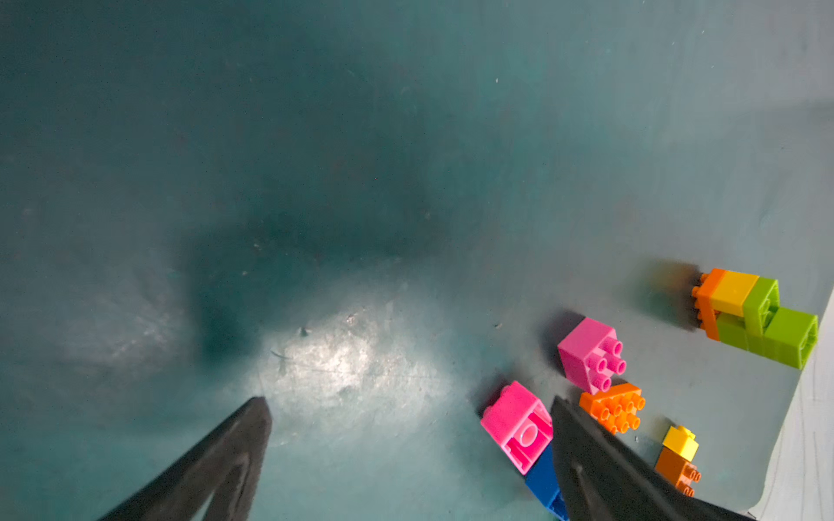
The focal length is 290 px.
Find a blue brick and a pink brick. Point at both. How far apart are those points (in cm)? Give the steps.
Blue brick: at (543, 483), depth ≈ 16.4 cm
Pink brick: at (517, 422), depth ≈ 15.2 cm
Offset across the image ≈ 4.4 cm
Depth offset = 16.4 - 15.2 = 1.2 cm
Straight-line distance = √(offset across the image² + depth offset²) = √(4.4² + 1.2²) = 4.6 cm
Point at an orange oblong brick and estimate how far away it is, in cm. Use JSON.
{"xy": [612, 407], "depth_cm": 21.0}
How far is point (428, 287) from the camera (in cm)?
13.8
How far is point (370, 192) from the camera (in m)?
0.119
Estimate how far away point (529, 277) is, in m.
0.167
